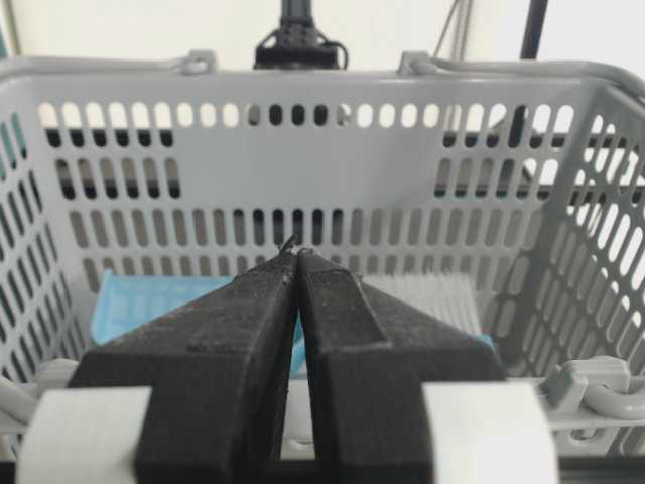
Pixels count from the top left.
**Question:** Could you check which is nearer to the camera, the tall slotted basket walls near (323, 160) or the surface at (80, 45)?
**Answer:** The tall slotted basket walls near (323, 160) is the nearer one.

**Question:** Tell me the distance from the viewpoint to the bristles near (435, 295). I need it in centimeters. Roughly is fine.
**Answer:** 49 cm from the camera.

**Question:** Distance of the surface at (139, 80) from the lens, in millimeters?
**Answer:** I'd say 387 mm.

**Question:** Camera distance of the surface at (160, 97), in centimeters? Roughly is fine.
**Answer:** That's 39 cm.

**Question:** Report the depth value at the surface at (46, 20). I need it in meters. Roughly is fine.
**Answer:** 1.03 m or so.

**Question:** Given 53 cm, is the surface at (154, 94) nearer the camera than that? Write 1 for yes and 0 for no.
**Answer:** 1

